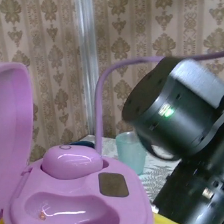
### How long is the earbud at <72, 161>, measured along its longest visible side, in inches?
0.8 inches

### From where this photo was taken, how far away is the earbud at <72, 161>, in inches?
3.3 inches

